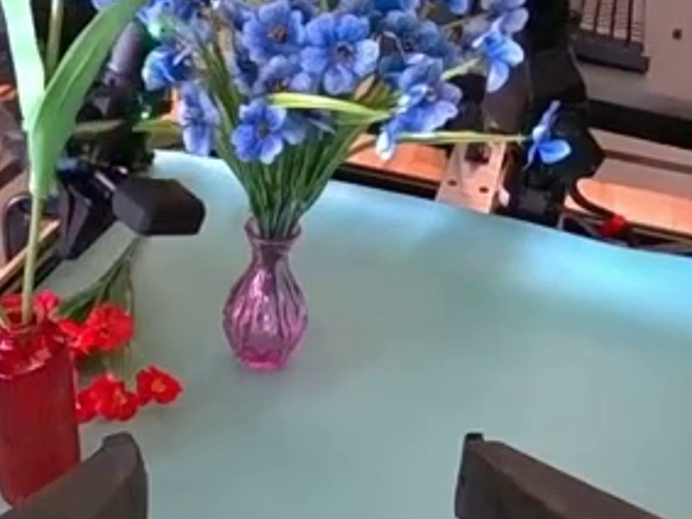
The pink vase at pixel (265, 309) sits 55 cm from the camera.
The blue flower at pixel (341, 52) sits 38 cm from the camera.
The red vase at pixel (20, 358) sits 41 cm from the camera.
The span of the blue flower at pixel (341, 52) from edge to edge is 4 cm.
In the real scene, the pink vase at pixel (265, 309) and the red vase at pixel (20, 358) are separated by 19 cm, point to point.
